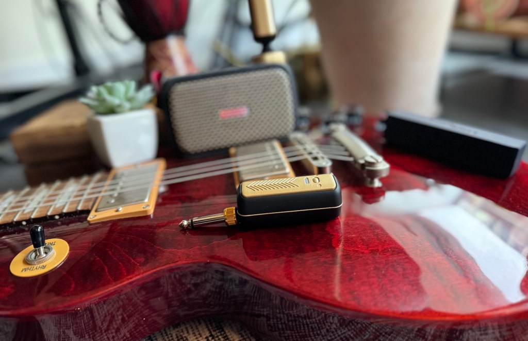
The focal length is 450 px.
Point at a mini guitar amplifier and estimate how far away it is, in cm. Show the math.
Location: (229, 107)
Endpoints: (166, 115), (296, 98)
Apparent span = sqrt((296 - 166)^2 + (115 - 98)^2) = 131 px
True span: about 12.0 cm
Depth = focal length * true span / apparent span = 450 * 12.0 / 131 = 41.2 cm
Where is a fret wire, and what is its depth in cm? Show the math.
Location: (45, 199)
Endpoints: (31, 218), (58, 180)
Apparent span = sqrt((58 - 31)^2 + (218 - 180)^2) = 47 px
True span: about 3.9 cm
Depth = focal length * true span / apparent span = 450 * 3.9 / 47 = 37.3 cm
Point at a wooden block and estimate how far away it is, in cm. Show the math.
Location: (53, 135)
Endpoints: (15, 150), (85, 122)
Apparent span = sqrt((85 - 15)^2 + (150 - 122)^2) = 75 px
True span: about 7.9 cm
Depth = focal length * true span / apparent span = 450 * 7.9 / 75 = 47.4 cm
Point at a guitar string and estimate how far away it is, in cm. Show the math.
Location: (181, 168)
Endpoints: (10, 205), (343, 147)
Apparent span = sqrt((343 - 10)^2 + (205 - 147)^2) = 338 px
True span: about 29.4 cm
Depth = focal length * true span / apparent span = 450 * 29.4 / 338 = 39.1 cm
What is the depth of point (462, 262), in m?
0.266
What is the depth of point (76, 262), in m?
0.289
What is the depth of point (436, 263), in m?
0.267
